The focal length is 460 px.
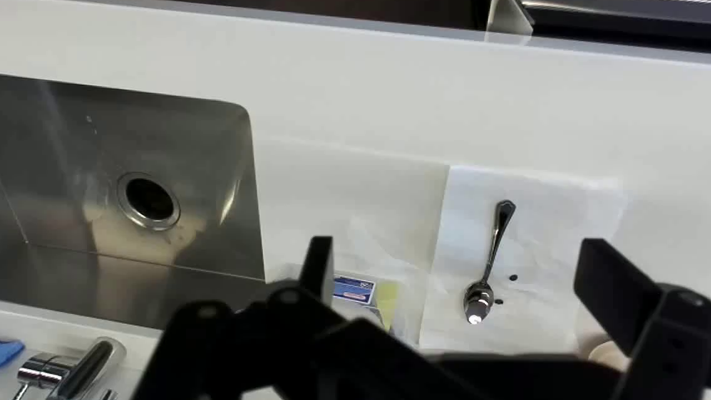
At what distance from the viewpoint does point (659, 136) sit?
412mm

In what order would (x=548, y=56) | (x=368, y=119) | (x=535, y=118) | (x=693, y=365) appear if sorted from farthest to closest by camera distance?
(x=368, y=119)
(x=535, y=118)
(x=548, y=56)
(x=693, y=365)

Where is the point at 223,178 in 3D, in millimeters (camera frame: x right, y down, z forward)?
(-160, -25, 556)

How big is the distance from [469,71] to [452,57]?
0.067ft

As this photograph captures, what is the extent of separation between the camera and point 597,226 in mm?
469

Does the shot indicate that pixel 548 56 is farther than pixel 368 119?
No

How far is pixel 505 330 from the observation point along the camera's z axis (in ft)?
1.87

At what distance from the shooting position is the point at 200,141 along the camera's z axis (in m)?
0.53

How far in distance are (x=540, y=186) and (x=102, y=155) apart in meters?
0.53

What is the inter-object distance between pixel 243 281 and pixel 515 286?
1.226 feet

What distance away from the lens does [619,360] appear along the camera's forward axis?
0.52m

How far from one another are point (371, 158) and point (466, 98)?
115 millimetres

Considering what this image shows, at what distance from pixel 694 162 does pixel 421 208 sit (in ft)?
0.86

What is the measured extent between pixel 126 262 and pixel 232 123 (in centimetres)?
32.6

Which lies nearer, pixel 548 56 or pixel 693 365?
pixel 693 365

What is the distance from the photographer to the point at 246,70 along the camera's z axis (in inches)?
18.15

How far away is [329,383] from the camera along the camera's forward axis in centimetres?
9.6

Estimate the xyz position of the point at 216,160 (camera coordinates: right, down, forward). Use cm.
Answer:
(-16.3, -4.6, 54.4)

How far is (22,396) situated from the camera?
67.3cm

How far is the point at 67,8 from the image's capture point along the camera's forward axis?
466 mm

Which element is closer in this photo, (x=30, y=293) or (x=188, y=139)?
(x=188, y=139)

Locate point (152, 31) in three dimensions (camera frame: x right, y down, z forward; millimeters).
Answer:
(-201, -167, 460)

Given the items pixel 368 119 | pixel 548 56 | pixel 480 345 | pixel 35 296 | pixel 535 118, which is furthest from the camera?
pixel 35 296
